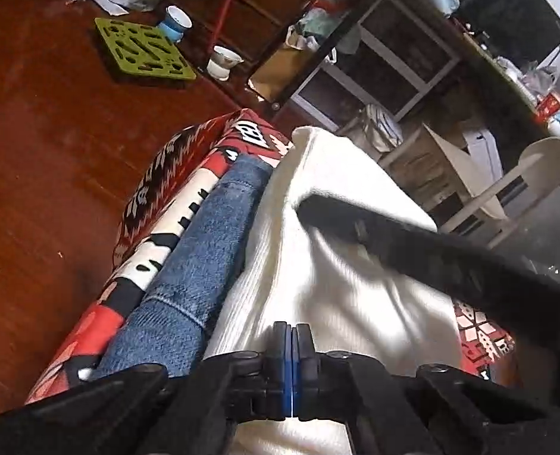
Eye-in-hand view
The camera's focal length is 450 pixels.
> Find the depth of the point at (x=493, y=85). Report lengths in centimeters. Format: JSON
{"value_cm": 158.3}
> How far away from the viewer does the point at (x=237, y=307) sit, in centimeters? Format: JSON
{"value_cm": 16.9}
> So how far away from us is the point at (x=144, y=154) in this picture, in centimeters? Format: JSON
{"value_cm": 108.4}
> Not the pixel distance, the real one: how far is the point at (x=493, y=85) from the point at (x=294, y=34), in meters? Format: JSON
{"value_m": 0.824}
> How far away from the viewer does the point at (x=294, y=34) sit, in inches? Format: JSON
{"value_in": 62.6}
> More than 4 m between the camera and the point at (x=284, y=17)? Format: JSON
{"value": false}
